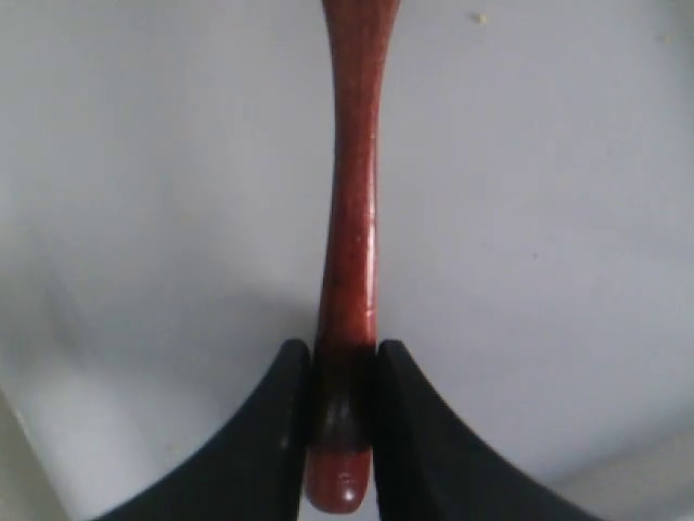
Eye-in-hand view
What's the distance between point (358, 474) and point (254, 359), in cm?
Around 3.7 cm.
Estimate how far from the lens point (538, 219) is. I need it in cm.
Around 12.2 cm.
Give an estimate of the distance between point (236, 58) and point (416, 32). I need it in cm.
Around 4.1 cm.
